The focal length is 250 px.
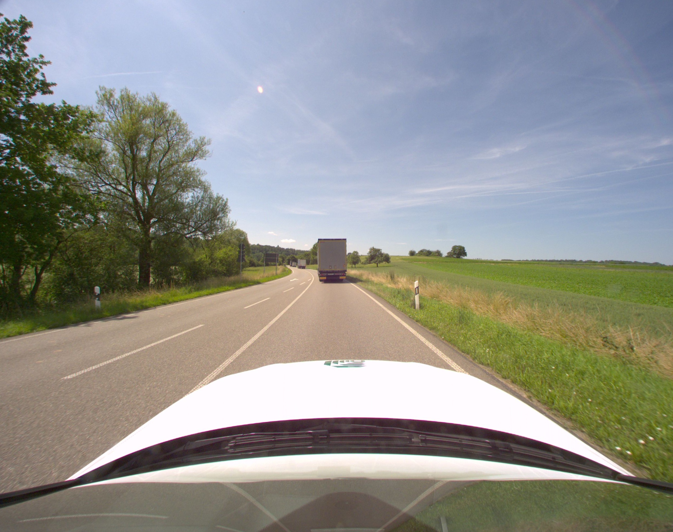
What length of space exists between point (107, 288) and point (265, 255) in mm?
26126

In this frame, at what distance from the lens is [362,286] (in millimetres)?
18844

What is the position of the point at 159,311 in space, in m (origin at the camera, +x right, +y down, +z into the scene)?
(-6.67, 1.70, 9.25)

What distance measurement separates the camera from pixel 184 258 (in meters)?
22.3

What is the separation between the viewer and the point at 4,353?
189 inches

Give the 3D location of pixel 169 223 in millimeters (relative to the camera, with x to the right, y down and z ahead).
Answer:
(-13870, -3292, 20309)

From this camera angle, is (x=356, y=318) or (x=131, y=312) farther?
(x=131, y=312)

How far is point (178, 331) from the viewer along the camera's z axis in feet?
20.1

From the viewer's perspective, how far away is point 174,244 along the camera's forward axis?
2161 cm

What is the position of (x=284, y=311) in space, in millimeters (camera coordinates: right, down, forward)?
(-1958, 1593, 8756)

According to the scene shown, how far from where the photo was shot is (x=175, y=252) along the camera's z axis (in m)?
22.1

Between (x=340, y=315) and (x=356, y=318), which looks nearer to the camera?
(x=356, y=318)

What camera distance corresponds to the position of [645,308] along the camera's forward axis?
12881mm

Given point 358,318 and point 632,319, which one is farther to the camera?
point 632,319

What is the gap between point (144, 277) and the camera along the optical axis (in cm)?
2251

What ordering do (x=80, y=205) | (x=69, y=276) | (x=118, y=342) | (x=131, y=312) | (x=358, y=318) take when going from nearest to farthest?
(x=118, y=342) < (x=358, y=318) < (x=131, y=312) < (x=80, y=205) < (x=69, y=276)

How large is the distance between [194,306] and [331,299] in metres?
5.81

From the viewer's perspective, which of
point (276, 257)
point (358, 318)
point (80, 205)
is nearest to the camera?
point (358, 318)

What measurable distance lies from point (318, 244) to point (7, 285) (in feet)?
56.5

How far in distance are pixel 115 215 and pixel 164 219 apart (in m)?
3.32

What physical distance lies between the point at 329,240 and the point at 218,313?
1439 centimetres

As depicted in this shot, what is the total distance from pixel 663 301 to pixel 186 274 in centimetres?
3844

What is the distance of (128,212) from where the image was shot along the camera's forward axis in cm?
2107
